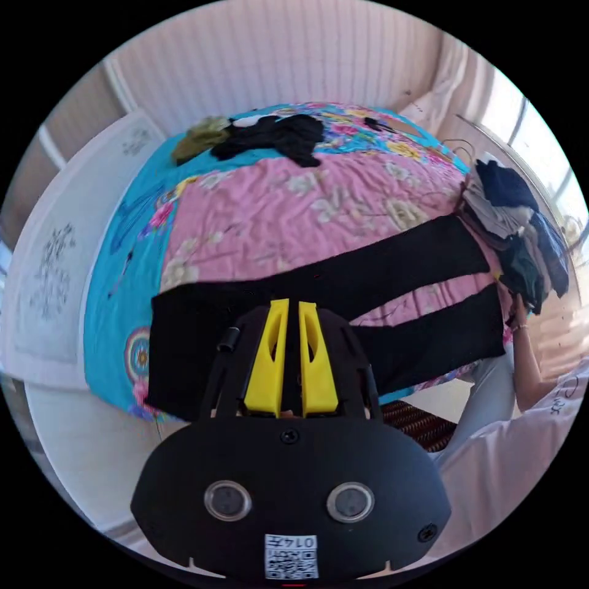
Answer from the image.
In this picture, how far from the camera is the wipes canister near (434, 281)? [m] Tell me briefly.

This photo doesn't show any wipes canister.

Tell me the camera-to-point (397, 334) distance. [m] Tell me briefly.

It's 0.380 m away.

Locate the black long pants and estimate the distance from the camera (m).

(380, 270), 0.430 m

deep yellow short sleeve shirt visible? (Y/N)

N

